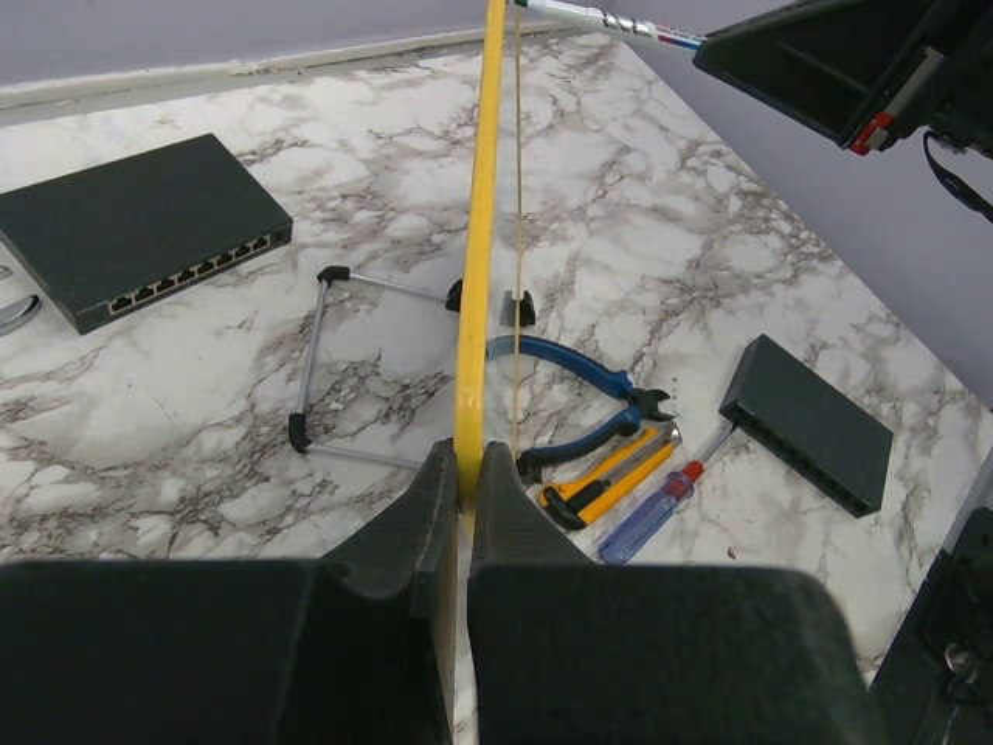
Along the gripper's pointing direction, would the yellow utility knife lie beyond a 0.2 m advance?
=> No.
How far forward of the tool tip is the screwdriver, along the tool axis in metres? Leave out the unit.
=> 0.122
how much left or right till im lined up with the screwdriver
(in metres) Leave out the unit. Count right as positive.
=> +0.110
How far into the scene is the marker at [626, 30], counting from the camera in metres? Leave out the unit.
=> 0.292
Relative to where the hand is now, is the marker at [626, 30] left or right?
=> right
